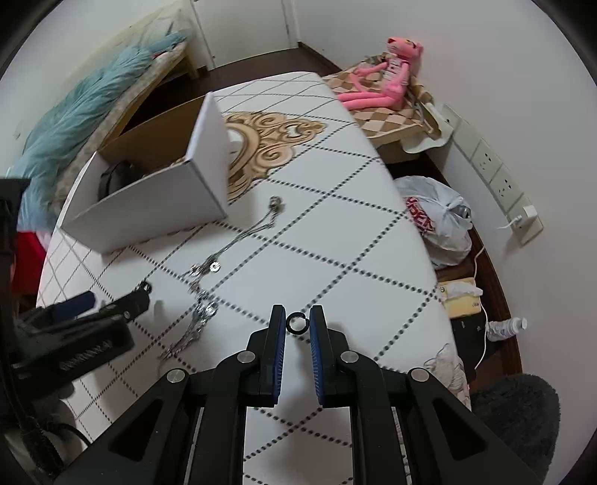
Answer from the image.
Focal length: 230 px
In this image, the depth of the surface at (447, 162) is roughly fifty-six centimetres.
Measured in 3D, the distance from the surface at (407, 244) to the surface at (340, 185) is eight centimetres.
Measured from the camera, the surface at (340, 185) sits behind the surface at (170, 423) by fifteen centimetres.
